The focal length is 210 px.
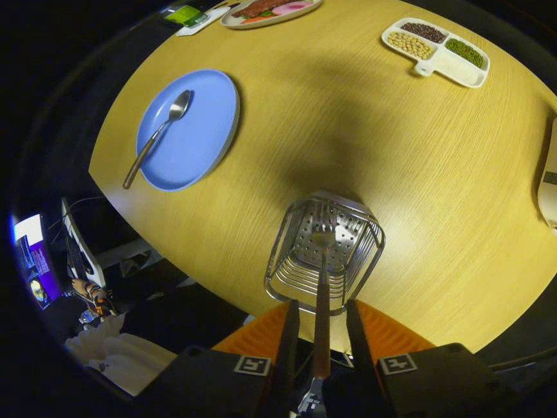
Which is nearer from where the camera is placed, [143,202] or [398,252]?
[398,252]

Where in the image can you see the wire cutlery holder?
(293, 266)

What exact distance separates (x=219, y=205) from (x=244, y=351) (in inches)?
9.13

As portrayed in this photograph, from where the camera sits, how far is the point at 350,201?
219mm

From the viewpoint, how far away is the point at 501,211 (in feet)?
0.532

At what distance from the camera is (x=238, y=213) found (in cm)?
27.6

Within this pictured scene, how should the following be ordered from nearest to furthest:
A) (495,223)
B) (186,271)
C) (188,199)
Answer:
(495,223) < (188,199) < (186,271)

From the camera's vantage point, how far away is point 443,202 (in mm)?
192

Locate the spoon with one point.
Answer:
[156,137]

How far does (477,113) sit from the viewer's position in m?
0.154

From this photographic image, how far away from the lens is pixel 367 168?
0.216 m

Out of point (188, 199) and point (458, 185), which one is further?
point (188, 199)

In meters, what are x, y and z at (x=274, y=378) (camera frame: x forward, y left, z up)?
(0.055, 0.007, -0.072)

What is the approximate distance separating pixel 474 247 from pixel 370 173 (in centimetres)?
18.4

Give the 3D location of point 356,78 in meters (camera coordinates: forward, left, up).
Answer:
(0.202, -0.083, 0.190)

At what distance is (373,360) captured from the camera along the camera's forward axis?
0.195 feet

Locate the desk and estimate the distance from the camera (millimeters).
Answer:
(422,176), 197 millimeters

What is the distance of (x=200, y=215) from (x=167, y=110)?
21.3cm

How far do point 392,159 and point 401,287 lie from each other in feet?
0.616

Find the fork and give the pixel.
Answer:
(321, 305)

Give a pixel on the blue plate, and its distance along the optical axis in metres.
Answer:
[203, 137], 0.269 metres

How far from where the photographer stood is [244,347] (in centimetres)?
7.7
